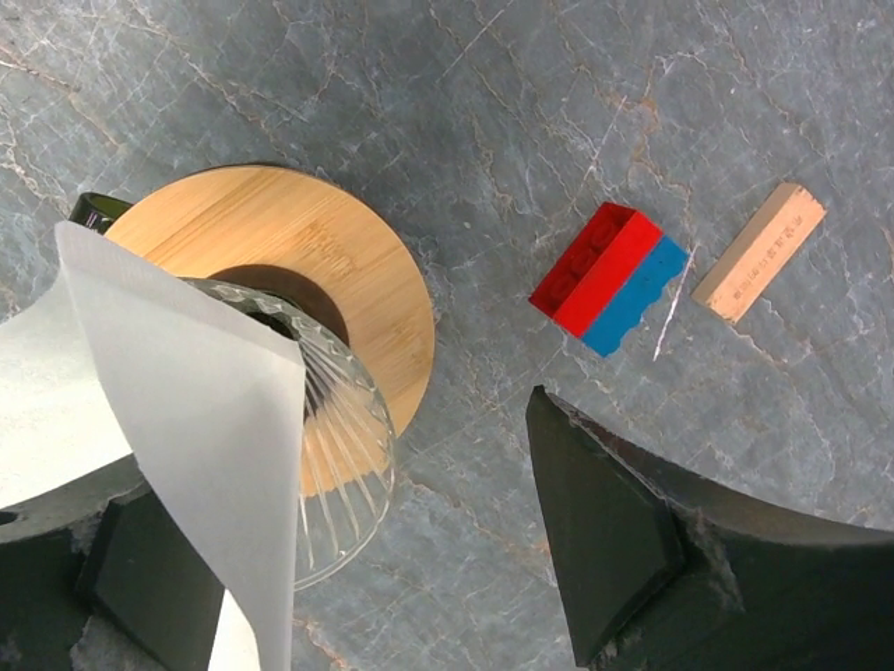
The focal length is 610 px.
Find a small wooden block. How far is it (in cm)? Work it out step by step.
Location: (788, 217)
Edge pixels: (713, 309), (808, 192)
Size in pixels = √((808 - 713)² + (309 - 192)²) = 151 px
Physical size ≈ 7.5 cm
Distance = focal length · physical size / size in pixels = 610 · 7.5 / 151 = 30.3 cm
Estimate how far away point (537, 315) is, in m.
0.321
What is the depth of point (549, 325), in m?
0.324
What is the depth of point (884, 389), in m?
0.379
